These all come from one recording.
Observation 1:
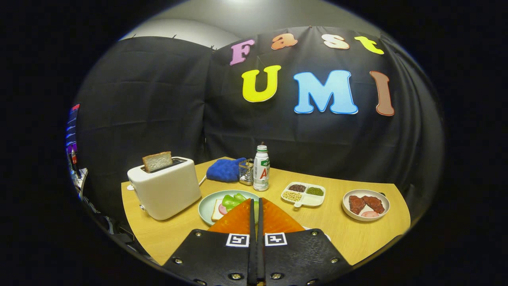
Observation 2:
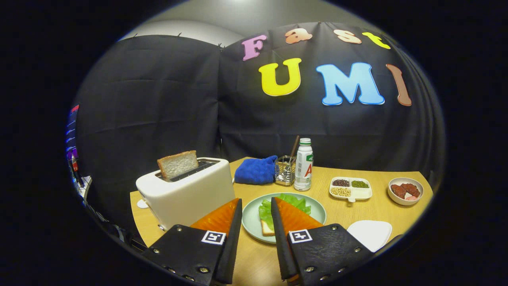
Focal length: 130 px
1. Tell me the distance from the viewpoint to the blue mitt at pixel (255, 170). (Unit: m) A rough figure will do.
The blue mitt at pixel (255, 170) is at a depth of 0.51 metres.
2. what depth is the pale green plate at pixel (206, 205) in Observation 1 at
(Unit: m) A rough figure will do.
The camera sees the pale green plate at pixel (206, 205) in Observation 1 at a depth of 0.36 metres.
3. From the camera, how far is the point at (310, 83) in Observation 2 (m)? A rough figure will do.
Looking through the camera, the point at (310, 83) in Observation 2 is about 0.61 metres away.
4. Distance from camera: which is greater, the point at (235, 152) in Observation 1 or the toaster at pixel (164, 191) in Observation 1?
Of the point at (235, 152) in Observation 1 and the toaster at pixel (164, 191) in Observation 1, the more remote from the camera is the point at (235, 152) in Observation 1.
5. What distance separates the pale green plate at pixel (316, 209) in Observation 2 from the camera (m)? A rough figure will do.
The pale green plate at pixel (316, 209) in Observation 2 sits 0.27 metres from the camera.
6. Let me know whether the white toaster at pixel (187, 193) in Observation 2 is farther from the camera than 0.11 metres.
yep
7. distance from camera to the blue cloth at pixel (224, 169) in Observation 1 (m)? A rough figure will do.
The range from the camera to the blue cloth at pixel (224, 169) in Observation 1 is 0.59 metres.
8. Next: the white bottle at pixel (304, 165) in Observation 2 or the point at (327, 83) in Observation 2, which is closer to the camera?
Depth-wise, of the white bottle at pixel (304, 165) in Observation 2 and the point at (327, 83) in Observation 2, the nearer is the white bottle at pixel (304, 165) in Observation 2.
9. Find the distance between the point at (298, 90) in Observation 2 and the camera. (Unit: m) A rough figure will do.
Along the camera's viewing axis, the point at (298, 90) in Observation 2 is 0.67 metres out.
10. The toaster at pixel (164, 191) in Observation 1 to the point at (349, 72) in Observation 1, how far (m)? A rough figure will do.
A straight line from the toaster at pixel (164, 191) in Observation 1 to the point at (349, 72) in Observation 1 would be 1.00 metres long.
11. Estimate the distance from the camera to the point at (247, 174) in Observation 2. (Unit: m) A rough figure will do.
The camera is separated from the point at (247, 174) in Observation 2 by 0.50 metres.
